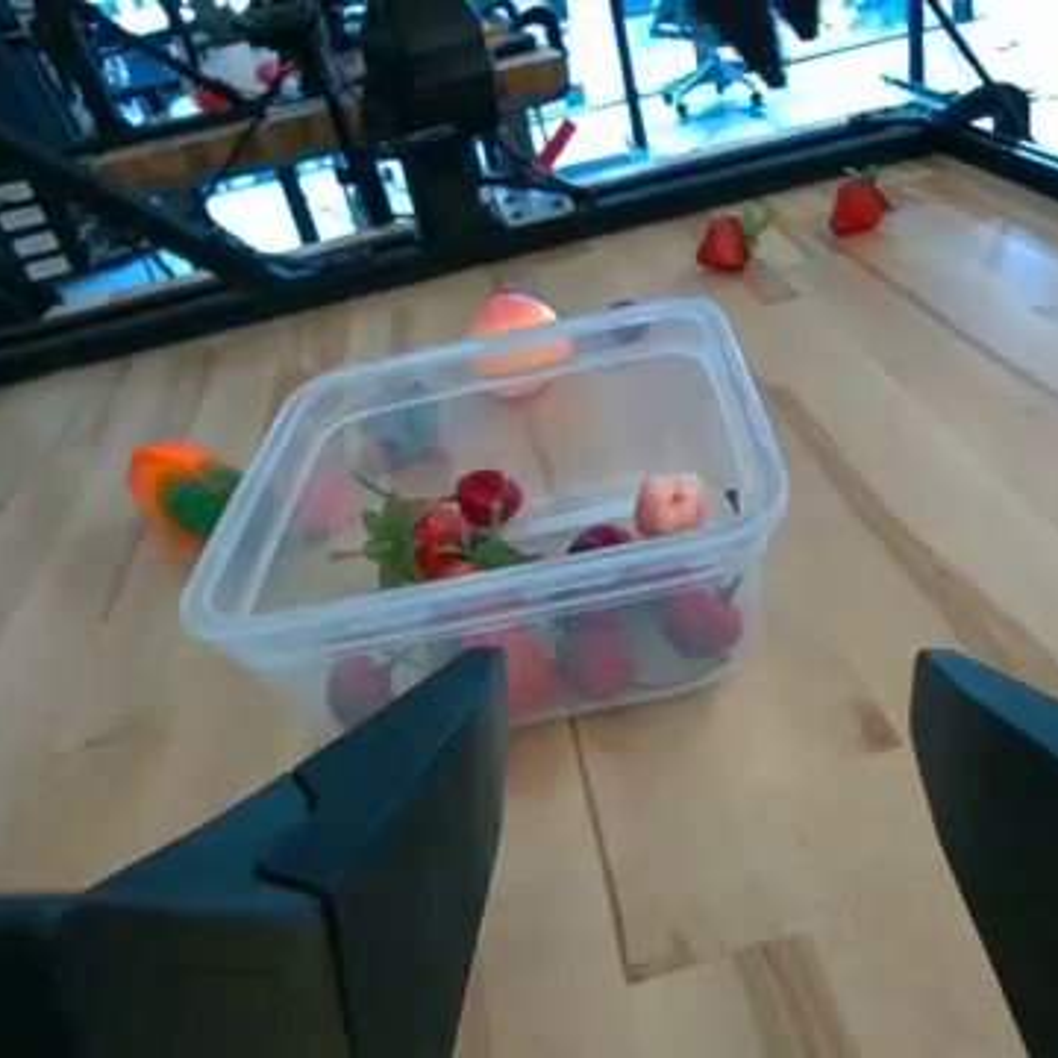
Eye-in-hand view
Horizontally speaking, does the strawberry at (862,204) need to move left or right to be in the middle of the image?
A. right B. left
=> B
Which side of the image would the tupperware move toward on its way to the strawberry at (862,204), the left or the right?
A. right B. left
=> A
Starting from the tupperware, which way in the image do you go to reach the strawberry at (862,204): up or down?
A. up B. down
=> A
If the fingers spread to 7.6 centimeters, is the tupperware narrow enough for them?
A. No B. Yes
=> A
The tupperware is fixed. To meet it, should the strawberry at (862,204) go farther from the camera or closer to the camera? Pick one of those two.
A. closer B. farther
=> A
